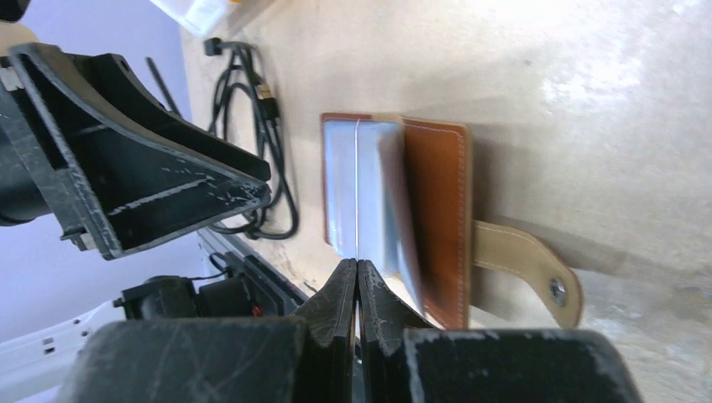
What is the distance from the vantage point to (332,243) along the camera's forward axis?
28.1 centimetres

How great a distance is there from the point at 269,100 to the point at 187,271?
531 millimetres

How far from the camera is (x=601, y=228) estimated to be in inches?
5.36

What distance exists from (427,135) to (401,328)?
12.2 cm

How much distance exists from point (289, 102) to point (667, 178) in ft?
0.905

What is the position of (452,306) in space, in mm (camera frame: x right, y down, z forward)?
(46, 51, 186)

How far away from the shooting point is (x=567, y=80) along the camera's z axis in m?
0.136

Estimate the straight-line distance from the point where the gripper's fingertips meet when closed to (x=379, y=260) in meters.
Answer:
0.074

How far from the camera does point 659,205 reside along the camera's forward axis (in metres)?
0.120

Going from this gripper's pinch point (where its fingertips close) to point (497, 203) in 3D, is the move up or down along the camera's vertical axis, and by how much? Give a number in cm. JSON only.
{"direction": "up", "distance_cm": 2.8}

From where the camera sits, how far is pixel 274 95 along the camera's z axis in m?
0.344

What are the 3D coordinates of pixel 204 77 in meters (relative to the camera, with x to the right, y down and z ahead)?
(-0.228, -0.186, 0.522)

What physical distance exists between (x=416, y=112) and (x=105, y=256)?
17.7 cm

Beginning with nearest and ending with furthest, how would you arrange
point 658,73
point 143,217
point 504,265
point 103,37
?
1. point 658,73
2. point 504,265
3. point 143,217
4. point 103,37

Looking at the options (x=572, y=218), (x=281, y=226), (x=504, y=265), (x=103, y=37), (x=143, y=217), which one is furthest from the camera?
(x=103, y=37)

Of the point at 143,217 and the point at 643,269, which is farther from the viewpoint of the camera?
the point at 143,217

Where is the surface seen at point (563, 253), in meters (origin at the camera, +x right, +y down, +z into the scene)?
(0.083, 0.019, 0.149)

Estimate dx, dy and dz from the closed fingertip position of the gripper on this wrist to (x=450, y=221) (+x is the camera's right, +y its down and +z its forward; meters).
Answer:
(0.044, -0.019, 0.029)

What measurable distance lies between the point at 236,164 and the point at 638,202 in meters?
0.214

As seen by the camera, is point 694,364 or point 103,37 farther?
point 103,37

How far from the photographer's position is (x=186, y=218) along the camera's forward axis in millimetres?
196

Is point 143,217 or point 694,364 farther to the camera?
point 143,217

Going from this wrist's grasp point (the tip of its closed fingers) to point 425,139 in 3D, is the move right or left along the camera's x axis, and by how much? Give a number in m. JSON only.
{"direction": "right", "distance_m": 0.033}

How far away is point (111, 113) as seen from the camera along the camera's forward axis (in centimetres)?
16.6

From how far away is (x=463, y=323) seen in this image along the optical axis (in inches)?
7.14

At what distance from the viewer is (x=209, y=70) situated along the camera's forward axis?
0.495m

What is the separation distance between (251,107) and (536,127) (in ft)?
1.057
